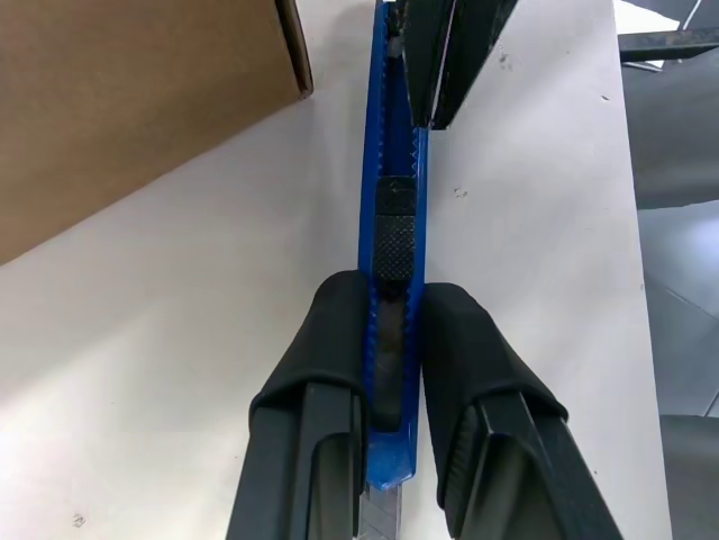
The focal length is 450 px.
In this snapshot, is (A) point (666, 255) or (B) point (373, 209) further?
(A) point (666, 255)

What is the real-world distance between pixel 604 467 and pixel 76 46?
137 mm

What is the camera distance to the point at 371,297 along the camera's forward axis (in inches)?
3.77

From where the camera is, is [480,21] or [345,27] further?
[345,27]

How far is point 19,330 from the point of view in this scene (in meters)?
0.12

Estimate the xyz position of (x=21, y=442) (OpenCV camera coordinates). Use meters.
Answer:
(-0.091, 0.046, 0.118)

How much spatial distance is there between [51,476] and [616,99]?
7.21 inches

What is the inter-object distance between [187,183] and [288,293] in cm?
4.4

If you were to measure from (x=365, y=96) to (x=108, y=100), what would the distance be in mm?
66

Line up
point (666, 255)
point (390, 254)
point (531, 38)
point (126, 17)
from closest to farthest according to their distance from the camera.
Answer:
point (126, 17) < point (390, 254) < point (531, 38) < point (666, 255)

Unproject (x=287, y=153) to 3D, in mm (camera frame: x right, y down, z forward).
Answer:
(-20, -33, 123)

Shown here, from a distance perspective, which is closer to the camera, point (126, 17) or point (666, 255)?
point (126, 17)

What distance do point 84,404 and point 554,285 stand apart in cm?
12.7

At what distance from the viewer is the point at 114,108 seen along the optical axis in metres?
0.09

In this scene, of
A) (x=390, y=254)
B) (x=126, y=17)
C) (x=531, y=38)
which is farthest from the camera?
(x=531, y=38)

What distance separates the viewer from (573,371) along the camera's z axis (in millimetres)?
107

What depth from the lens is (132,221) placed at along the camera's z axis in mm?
124

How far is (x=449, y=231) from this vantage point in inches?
4.54

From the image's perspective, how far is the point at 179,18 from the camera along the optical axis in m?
0.08

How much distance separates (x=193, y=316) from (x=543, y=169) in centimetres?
10.1

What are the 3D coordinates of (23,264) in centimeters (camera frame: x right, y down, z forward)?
(-9.8, -0.2, 12.7)

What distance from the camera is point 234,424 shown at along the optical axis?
0.11 m

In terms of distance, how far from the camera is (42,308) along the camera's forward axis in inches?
4.89
